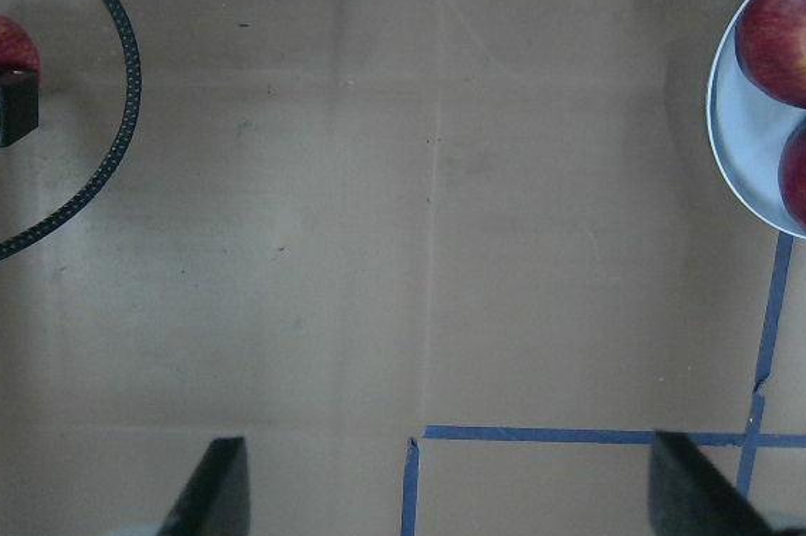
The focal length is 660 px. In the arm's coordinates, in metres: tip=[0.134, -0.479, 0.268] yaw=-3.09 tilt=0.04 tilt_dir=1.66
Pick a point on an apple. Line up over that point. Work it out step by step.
Apple: pixel (792, 24)
Going straight down, the gripper lands at: (414, 238)
Error right in the image ≈ 0.194 m
Error up in the image ≈ 0.122 m
Image right, in the arm's axes = (cos(yaw), sin(yaw)) = (cos(-3.09), sin(-3.09)) = (-0.999, -0.052)
Image up, in the arm's axes = (-sin(yaw), cos(yaw)) = (0.052, -0.999)
Move = error right × image right + error up × image up = 0.194 × (-0.999, -0.052) + 0.122 × (0.052, -0.999) = (-0.187, -0.132) m
New position = tip + move = (0.134, -0.479) + (-0.187, -0.132) = (-0.053, -0.611) m
Length of the move = √((-0.187)² + (-0.132)²) = 0.229 m
Already lined up (within 0.02 m)? 0.229 ≥ 0.02, so no
